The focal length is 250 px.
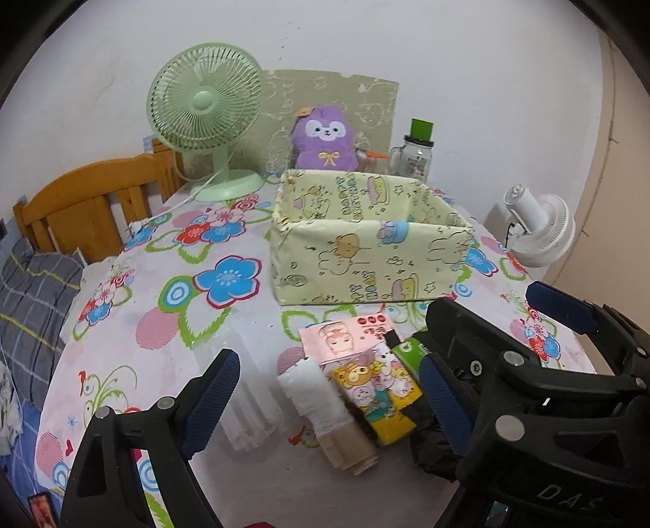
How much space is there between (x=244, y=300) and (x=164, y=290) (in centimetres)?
10.9

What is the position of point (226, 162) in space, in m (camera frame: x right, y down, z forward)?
(-0.221, -0.267, 0.470)

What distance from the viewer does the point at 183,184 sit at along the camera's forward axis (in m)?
0.556

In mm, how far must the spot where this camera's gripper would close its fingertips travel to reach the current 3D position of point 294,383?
66

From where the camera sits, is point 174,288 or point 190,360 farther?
point 174,288

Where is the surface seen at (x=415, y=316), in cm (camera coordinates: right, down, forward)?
(9.6, 3.5, 25.9)

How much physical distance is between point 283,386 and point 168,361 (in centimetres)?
11.7

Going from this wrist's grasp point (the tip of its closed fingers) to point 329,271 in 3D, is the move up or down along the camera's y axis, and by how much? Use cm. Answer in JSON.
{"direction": "up", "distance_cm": 4.6}

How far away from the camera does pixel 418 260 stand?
229 mm

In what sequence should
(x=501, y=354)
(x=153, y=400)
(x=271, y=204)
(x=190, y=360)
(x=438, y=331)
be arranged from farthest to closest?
(x=271, y=204), (x=190, y=360), (x=153, y=400), (x=438, y=331), (x=501, y=354)

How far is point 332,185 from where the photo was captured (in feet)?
1.041

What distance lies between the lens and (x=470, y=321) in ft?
0.259

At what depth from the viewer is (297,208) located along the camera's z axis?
0.334 meters

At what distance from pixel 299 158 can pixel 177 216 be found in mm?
286

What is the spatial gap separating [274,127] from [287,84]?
0.402 ft

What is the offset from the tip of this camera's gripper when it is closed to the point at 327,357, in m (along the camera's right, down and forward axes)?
(0.000, 0.027, 0.076)

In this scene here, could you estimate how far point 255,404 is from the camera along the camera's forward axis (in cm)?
17.6

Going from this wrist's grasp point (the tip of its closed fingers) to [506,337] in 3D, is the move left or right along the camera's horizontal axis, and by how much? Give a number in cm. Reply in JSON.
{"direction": "right", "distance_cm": 6.0}

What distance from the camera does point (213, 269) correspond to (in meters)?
0.297

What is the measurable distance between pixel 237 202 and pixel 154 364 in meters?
0.358

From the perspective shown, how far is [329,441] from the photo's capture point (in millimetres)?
146

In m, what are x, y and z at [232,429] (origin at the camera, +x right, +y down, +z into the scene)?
(-0.072, 0.111, 0.157)

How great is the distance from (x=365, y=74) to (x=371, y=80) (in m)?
0.021

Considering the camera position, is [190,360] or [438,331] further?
[190,360]

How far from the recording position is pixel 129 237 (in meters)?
0.629

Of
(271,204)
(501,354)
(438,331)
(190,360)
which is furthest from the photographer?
(271,204)

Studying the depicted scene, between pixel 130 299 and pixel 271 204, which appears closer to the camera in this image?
pixel 130 299
